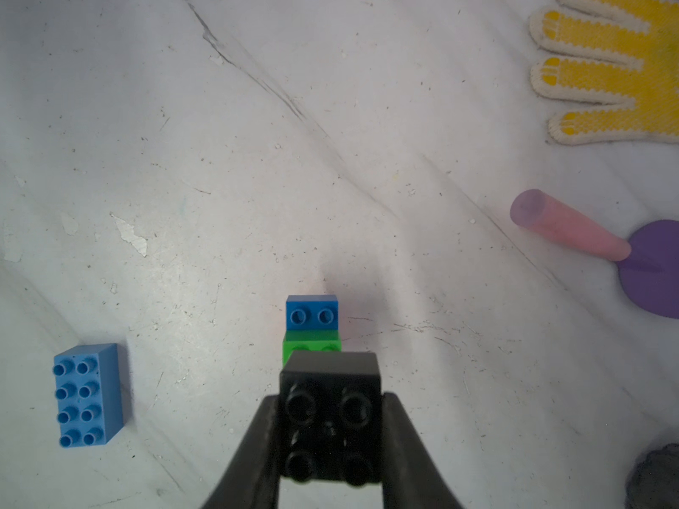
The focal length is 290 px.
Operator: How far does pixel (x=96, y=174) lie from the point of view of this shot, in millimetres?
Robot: 211 millimetres
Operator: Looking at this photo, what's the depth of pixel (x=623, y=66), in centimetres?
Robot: 23.2 centimetres
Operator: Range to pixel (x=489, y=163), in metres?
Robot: 0.235 metres
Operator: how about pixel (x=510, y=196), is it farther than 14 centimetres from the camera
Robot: Yes
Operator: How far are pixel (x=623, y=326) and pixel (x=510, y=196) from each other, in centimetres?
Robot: 14.3 centimetres
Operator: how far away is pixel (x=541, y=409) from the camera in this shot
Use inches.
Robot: 9.9 inches
